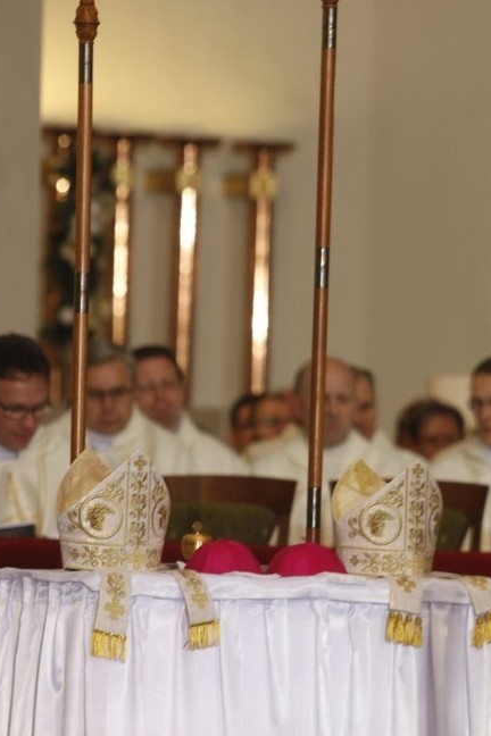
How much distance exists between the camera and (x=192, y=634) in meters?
11.5

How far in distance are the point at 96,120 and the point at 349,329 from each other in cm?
223

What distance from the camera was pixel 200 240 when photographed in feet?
99.6

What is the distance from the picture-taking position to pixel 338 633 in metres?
11.9

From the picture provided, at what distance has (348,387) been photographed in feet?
70.4

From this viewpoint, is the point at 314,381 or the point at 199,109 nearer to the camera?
the point at 314,381

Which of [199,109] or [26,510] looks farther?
[199,109]

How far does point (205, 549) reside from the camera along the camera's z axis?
40.0 ft

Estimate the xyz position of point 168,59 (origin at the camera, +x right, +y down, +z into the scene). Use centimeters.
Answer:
(-48, -191, 3052)

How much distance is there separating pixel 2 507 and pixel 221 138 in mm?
12037

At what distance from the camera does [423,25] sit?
30.8 m

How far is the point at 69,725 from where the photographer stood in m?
11.5

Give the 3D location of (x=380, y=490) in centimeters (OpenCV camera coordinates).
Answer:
(34, 30, 1227)

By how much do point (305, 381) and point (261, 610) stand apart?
10766 mm

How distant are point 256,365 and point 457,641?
17.8 m

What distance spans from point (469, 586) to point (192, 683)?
0.84 m

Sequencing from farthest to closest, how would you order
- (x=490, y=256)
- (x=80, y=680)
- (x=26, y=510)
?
(x=490, y=256), (x=26, y=510), (x=80, y=680)

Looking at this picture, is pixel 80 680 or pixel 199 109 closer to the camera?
pixel 80 680

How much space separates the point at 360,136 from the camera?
30.8 metres

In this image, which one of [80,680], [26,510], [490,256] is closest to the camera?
[80,680]

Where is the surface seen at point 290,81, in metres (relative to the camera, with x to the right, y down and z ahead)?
(0.28, -1.78, 30.53)

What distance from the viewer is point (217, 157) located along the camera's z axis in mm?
30406

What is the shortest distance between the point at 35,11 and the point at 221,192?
915 centimetres
